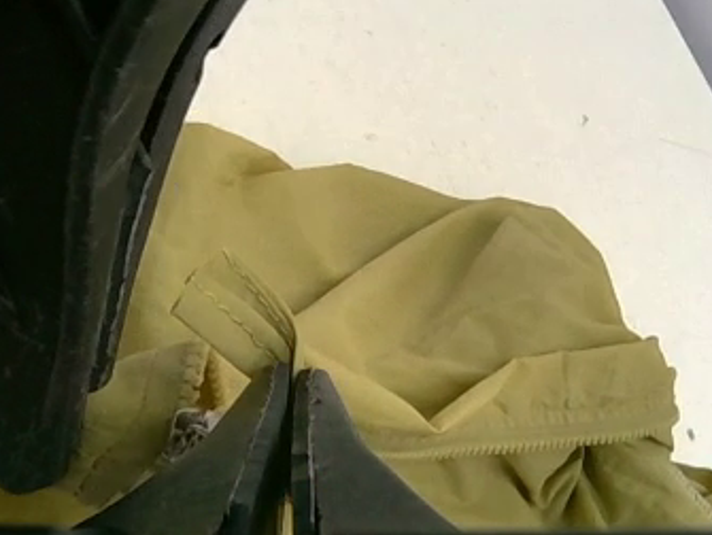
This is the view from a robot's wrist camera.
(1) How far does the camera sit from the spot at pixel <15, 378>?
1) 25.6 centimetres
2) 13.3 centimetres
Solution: 2)
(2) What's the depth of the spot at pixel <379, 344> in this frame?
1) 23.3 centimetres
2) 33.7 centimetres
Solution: 2)
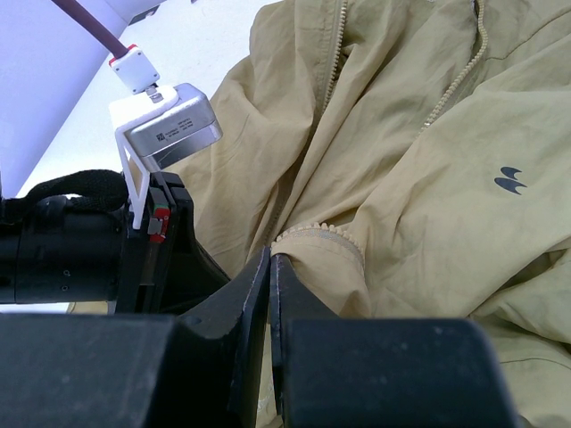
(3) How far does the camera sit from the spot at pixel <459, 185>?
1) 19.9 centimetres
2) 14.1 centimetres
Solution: 1)
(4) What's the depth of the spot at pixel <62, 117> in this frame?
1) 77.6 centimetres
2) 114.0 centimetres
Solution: 1)
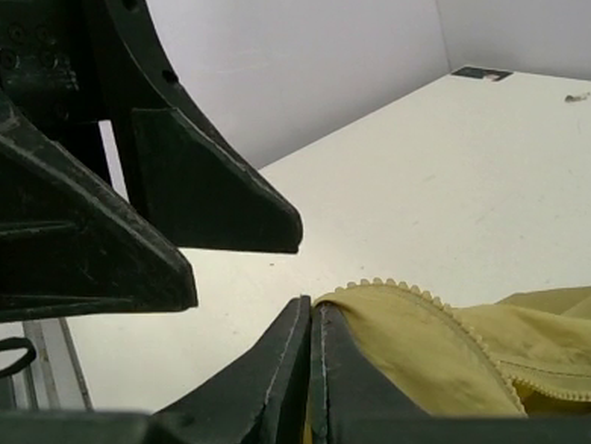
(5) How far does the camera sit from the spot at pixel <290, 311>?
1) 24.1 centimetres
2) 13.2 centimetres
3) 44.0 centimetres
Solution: 2)
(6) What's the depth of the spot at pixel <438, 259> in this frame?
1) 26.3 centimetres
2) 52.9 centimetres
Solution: 2)
